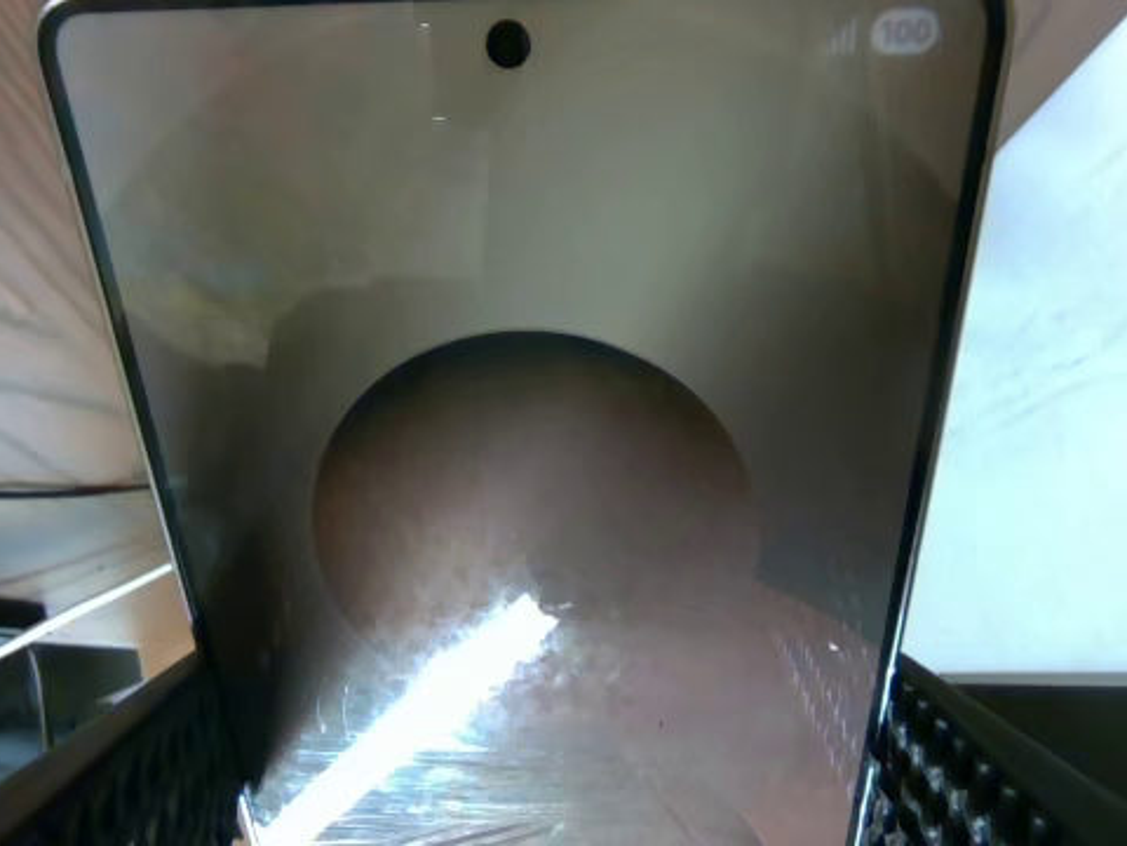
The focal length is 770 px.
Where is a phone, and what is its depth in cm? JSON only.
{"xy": [529, 247], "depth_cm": 6.9}
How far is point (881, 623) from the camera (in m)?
0.082
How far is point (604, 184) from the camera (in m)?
0.067
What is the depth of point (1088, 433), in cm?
51.5
